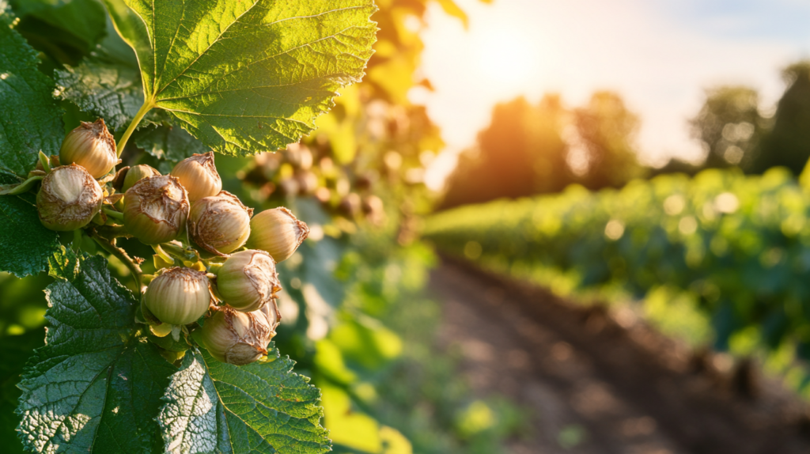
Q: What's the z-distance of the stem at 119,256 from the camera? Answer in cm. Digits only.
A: 18.8
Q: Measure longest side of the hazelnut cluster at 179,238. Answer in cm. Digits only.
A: 7.9
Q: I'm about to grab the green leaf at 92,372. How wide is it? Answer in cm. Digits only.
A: 5.7
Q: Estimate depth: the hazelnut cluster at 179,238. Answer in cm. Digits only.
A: 18.7
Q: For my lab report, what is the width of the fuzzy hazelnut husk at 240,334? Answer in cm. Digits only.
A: 2.2
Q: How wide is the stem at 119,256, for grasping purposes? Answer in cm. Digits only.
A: 0.3
